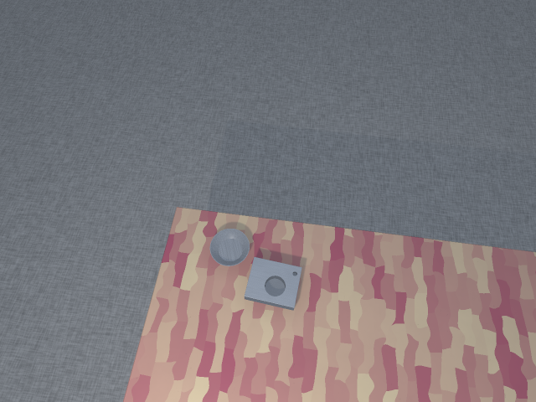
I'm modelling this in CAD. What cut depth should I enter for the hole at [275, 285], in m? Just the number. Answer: 0.022
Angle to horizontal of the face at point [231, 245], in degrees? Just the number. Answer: 0
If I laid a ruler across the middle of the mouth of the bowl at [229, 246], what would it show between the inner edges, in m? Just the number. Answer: 0.082
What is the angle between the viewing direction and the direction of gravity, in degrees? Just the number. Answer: 27
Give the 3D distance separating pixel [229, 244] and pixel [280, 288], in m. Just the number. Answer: 0.148
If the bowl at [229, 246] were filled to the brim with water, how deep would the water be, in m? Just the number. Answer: 0.019
